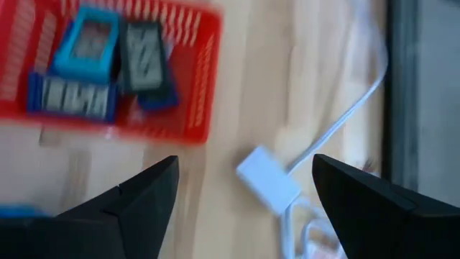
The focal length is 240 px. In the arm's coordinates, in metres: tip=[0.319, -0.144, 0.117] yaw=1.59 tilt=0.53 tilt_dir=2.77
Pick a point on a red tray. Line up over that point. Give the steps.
Red tray: at (34, 19)
Where the gripper would land: (211, 161)
Offset right in the picture ~ -0.147 m
Offset up in the picture ~ 0.112 m
Picture right, in the arm's axes = (cos(yaw), sin(yaw)) = (cos(1.59), sin(1.59)) = (-0.019, 1.000)
Picture up, in the arm's axes = (-sin(yaw), cos(yaw)) = (-1.000, -0.019)
Move = offset right * picture right + offset up * picture up = -0.147 * (-0.019, 1.000) + 0.112 * (-1.000, -0.019) = (-0.109, -0.149) m
Goal = tip + move = (0.319, -0.144) + (-0.109, -0.149) = (0.210, -0.293) m
Distance to move = sqrt((-0.109)**2 + (-0.149)**2) = 0.185 m
Already lined up (within 0.02 m)? 0.185 >= 0.02, so no
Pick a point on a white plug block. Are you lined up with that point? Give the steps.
White plug block: at (261, 172)
Where the gripper would land: (211, 161)
Offset right in the picture ~ 0.048 m
Offset up in the picture ~ -0.010 m
Picture right, in the arm's axes = (cos(yaw), sin(yaw)) = (cos(1.59), sin(1.59)) = (-0.019, 1.000)
Picture up, in the arm's axes = (-sin(yaw), cos(yaw)) = (-1.000, -0.019)
Move = offset right * picture right + offset up * picture up = 0.048 * (-0.019, 1.000) + (-0.010) * (-1.000, -0.019) = (0.009, 0.048) m
Goal = tip + move = (0.319, -0.144) + (0.009, 0.048) = (0.328, -0.096) m
Distance to move = sqrt(0.009**2 + 0.048**2) = 0.049 m
Lined up (within 0.02 m)? 0.049 >= 0.02, so no
